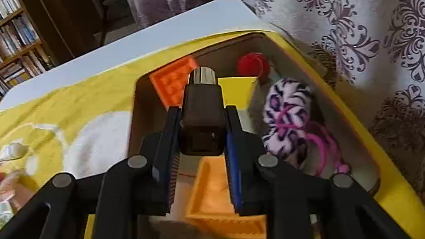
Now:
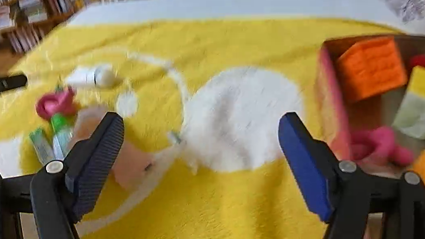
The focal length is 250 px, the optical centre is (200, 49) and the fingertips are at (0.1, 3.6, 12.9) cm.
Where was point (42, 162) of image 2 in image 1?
out of view
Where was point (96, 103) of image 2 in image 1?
[15, 169]
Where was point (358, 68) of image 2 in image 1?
[160, 95]
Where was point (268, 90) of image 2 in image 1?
[118, 129]
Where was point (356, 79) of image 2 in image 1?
[163, 104]
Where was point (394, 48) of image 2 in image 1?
[195, 65]
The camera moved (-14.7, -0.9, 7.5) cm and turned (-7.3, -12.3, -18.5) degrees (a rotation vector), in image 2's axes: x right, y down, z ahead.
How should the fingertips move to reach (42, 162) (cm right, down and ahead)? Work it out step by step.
In image 1: out of view, so can't triangulate
Depth ≈ 22.1 cm
Right of the camera ≈ -18.1 cm
Down from the camera ≈ 12.9 cm
Offset = (right, down, depth) - fingertips = (-18.1, 12.9, 22.1) - (0.1, 3.6, 12.9) = (-18.2, 9.3, 9.2) cm
Between the fingers? no
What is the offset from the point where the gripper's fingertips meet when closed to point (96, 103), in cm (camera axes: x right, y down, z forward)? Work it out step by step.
In image 1: (15, 169)
Lens distortion: too large to triangulate
Depth ≈ 31.4 cm
Right of the camera ≈ -14.2 cm
Down from the camera ≈ 7.3 cm
Offset = (right, down, depth) - fingertips = (-14.2, 7.3, 31.4) - (0.1, 3.6, 12.9) = (-14.3, 3.7, 18.5) cm
Between the fingers? no
